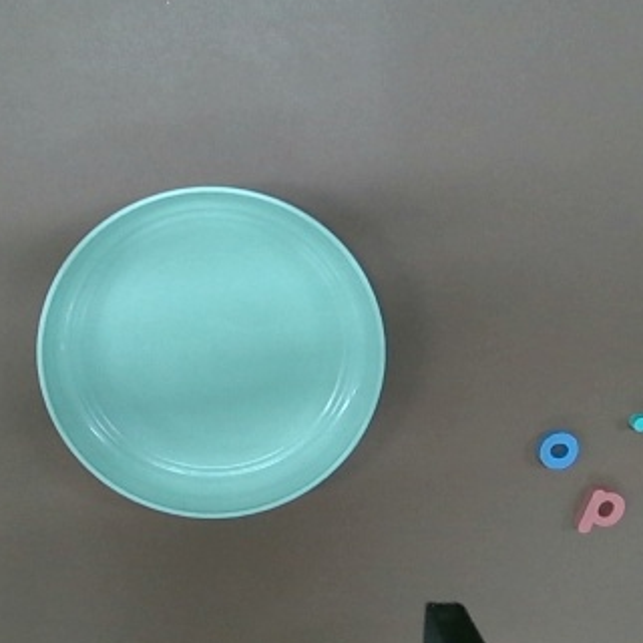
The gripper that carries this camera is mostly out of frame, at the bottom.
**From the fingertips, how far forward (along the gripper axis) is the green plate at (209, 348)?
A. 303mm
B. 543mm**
A.

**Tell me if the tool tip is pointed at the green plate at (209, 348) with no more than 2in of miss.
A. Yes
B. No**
A.

